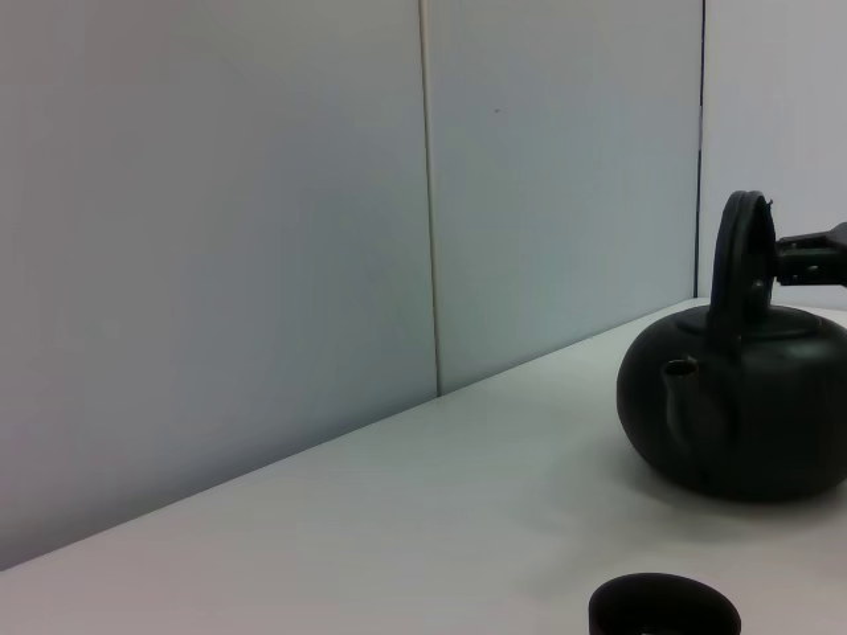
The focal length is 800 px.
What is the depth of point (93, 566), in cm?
39.8
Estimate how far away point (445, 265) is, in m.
0.600
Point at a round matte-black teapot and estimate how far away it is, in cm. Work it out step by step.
Position in the image: (733, 384)
Edge pixels: (731, 197), (731, 498)
Span in the image = 498 − 197 = 301 px
True span ≈ 15.3 cm
Depth = focal length × true span / span in the image = 800 × 15.3 / 301 = 40.7 cm
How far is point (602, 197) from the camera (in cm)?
72.7
